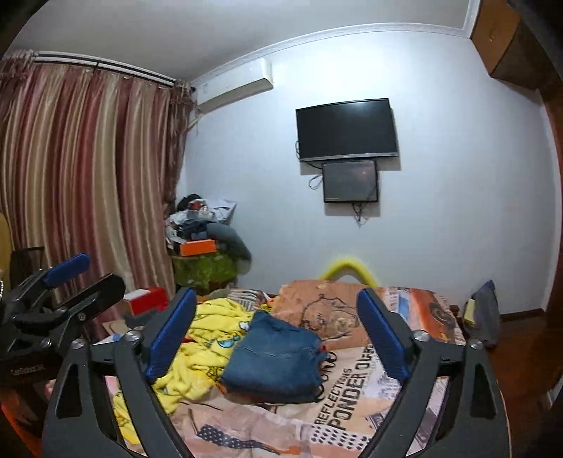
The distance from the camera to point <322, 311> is 73.2 cm.
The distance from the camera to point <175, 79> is 173.9 cm.
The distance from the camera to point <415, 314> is 61.3 cm.
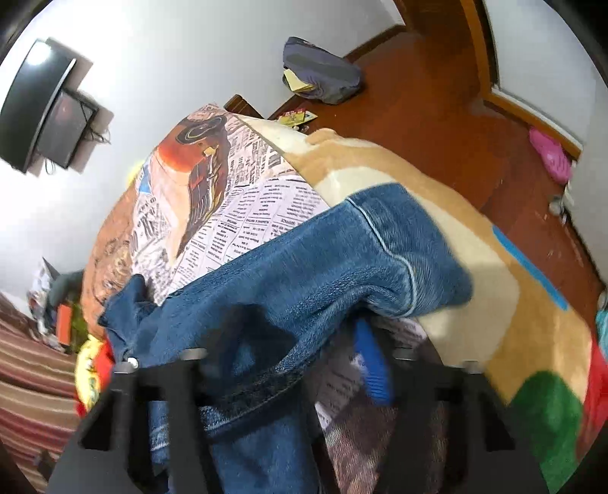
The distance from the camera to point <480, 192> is 56.4 cm.
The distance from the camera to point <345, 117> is 101.4 cm.
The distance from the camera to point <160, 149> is 53.8 cm.
